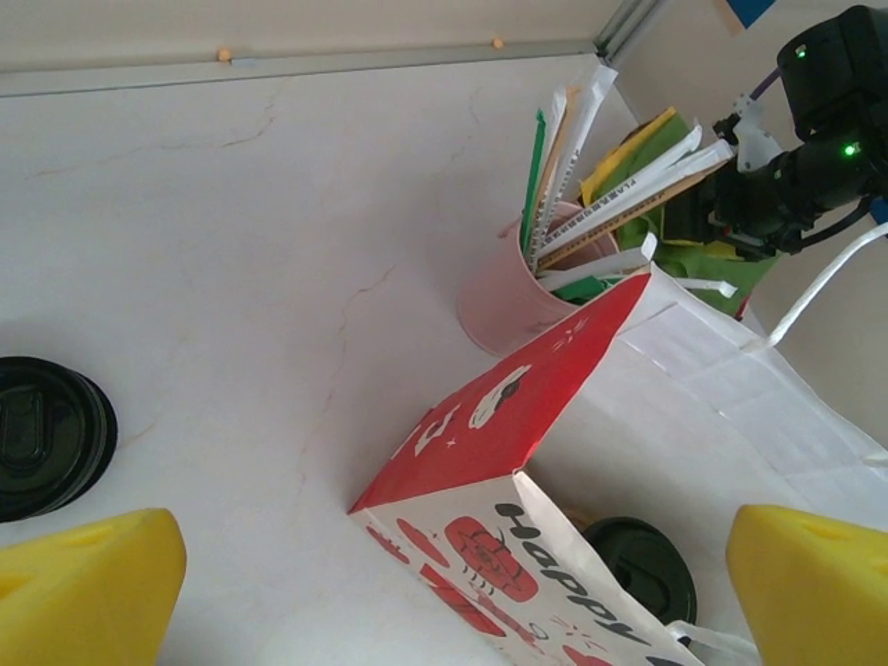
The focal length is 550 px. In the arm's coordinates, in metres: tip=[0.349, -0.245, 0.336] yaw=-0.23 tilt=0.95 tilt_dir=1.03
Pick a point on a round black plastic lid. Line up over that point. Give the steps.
Round black plastic lid: at (42, 436)
Spot straight below the gripper: (268, 576)
Gap right in the image ≈ -0.137 m
Gap up in the image ≈ 0.073 m
Image right, in the arm's axes = (cos(yaw), sin(yaw)) = (cos(-0.23), sin(-0.23)) = (0.974, -0.228)
Image up, in the arm's axes = (-sin(yaw), cos(yaw)) = (0.228, 0.974)
Move = gap right · image right + gap up · image up = -0.137 · (0.974, -0.228) + 0.073 · (0.228, 0.974) = (-0.117, 0.102) m
Target = tip + move = (0.349, -0.245) + (-0.117, 0.102) = (0.232, -0.143) m
Distance to move = √((-0.117)² + 0.102²) = 0.155 m
Lined up to begin with (within 0.02 m)? 0.155 ≥ 0.02, so no
